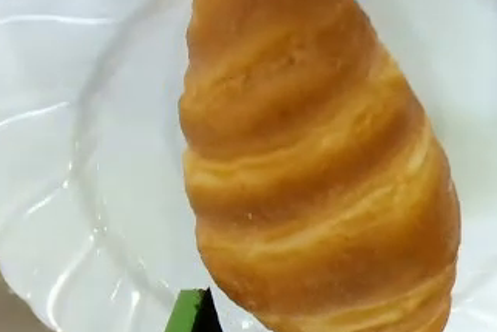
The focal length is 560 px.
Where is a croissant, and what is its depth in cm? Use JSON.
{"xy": [320, 187], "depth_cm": 11.9}
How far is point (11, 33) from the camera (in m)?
0.12
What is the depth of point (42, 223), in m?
0.15
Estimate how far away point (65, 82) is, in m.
0.13
